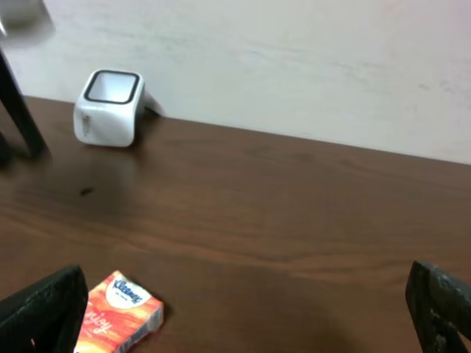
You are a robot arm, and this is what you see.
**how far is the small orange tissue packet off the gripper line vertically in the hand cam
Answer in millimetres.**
110 down

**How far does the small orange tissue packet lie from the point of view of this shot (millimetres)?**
220

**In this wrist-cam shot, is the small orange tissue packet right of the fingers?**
nope

